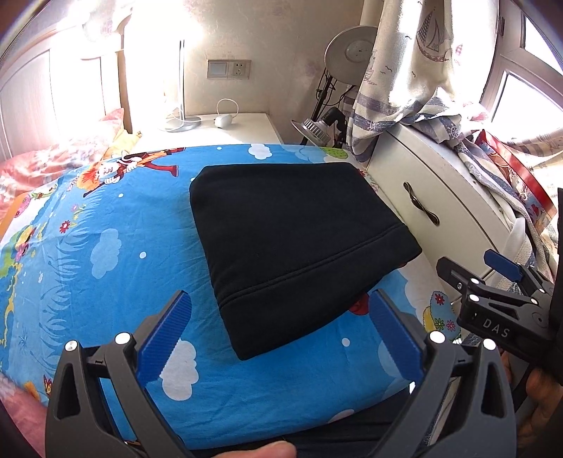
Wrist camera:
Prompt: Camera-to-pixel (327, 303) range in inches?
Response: I'd estimate 9.9 inches.

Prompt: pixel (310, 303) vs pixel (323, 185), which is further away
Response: The more distant is pixel (323, 185).

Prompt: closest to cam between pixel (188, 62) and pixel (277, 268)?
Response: The nearer one is pixel (277, 268).

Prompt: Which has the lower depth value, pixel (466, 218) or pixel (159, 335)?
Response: I'd say pixel (159, 335).

